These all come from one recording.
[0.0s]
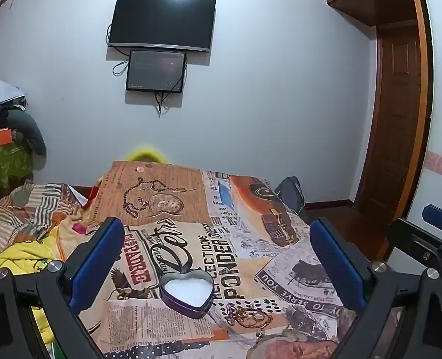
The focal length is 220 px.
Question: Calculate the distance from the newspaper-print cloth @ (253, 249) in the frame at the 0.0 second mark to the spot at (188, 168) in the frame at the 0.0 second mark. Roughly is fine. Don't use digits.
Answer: Two feet.

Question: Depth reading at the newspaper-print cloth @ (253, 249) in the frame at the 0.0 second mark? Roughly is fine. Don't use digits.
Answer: Two feet.

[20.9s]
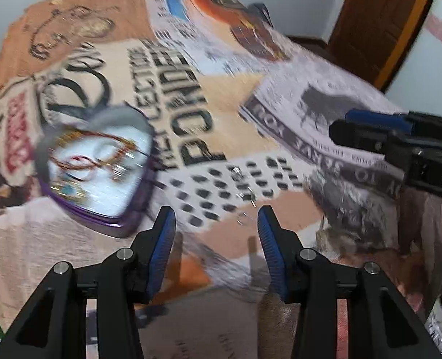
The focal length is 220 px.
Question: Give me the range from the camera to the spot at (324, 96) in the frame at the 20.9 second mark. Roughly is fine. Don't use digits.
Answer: One foot.

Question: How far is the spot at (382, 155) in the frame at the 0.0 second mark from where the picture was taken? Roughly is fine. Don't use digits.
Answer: Six feet.

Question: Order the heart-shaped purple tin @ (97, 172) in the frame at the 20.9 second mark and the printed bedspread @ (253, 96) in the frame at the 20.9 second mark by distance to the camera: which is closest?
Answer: The heart-shaped purple tin.

